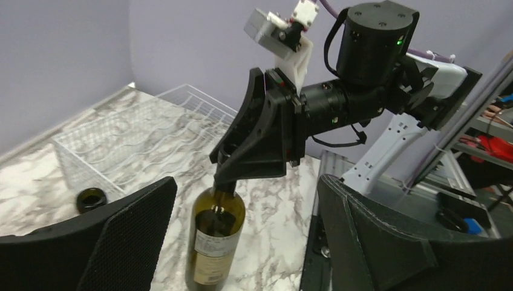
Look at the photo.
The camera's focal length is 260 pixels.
### Say how far the tool tip is from the bottle. In inches, please. A rough figure will do. Say it as you would aloud.
eight inches

